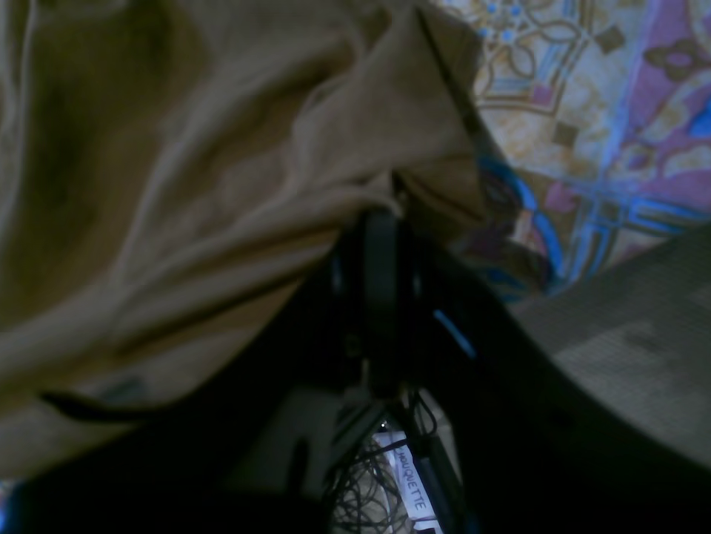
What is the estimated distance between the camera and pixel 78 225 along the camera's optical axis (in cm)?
18.0

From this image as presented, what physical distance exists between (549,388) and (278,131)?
5.22 inches

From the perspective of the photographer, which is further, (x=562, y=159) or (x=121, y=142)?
(x=121, y=142)

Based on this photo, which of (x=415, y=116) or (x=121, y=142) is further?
(x=121, y=142)

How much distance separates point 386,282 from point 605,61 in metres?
0.115

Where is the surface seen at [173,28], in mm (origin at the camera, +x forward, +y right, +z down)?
(173, -74, -98)

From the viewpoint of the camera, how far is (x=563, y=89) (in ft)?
0.440

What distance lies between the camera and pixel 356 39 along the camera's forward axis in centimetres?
14.7

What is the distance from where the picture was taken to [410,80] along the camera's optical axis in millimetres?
137

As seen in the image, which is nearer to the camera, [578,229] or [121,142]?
[578,229]

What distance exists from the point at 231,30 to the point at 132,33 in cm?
4.3

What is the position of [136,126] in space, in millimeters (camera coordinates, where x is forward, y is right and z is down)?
(177, -90, -58)

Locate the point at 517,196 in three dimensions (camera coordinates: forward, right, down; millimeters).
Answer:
(138, 57, -25)

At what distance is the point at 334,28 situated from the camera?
0.151m

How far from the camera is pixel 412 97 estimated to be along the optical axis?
13.6 cm

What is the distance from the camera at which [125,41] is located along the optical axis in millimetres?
175

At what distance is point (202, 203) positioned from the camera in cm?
16.1

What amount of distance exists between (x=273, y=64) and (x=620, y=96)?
4.86 inches

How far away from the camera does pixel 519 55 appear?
139 mm

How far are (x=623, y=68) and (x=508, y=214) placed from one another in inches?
2.40

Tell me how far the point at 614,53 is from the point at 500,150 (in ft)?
0.159
